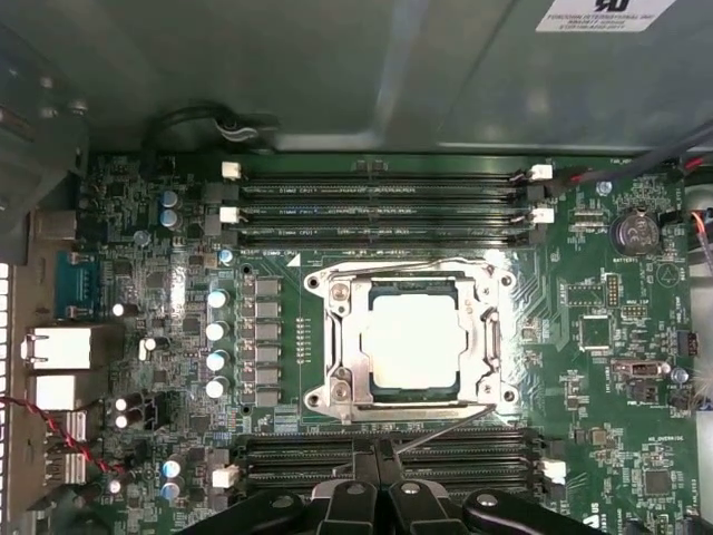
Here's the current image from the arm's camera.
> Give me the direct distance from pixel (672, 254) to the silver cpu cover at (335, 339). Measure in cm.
17.6 centimeters
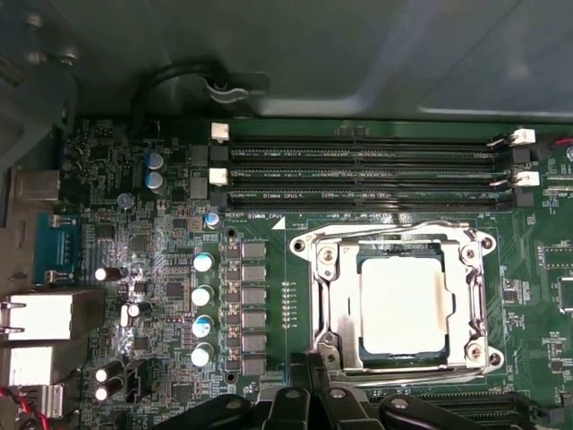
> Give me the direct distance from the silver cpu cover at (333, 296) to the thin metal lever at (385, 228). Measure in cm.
4.2 centimeters
